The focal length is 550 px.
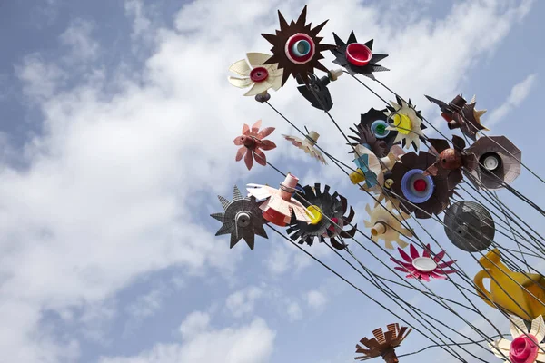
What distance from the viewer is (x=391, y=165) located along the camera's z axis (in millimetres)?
3840

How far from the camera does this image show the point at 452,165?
3240 millimetres

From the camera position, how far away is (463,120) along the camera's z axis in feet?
12.2

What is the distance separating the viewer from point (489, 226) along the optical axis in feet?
11.6

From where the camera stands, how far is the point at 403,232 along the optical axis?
4.12 m

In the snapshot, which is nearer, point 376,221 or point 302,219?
point 302,219

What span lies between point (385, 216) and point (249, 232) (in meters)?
1.31

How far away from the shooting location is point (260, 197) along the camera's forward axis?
331 cm

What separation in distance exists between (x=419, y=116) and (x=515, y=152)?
0.92 metres

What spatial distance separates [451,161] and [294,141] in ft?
3.91

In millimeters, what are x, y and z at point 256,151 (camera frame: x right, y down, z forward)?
(-113, -217, 3889)

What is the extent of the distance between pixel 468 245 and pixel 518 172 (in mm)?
621

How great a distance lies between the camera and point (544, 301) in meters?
3.37

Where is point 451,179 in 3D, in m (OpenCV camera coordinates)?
(1.09, -0.01, 3.31)

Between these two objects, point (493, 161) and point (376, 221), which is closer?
point (493, 161)

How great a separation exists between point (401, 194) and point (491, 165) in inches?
26.9

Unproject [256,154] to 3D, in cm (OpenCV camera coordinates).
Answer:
(-11, -19, 387)

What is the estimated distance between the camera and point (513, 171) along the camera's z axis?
3.19 m

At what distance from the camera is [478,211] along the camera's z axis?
11.8 feet

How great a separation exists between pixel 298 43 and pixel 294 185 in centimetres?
88
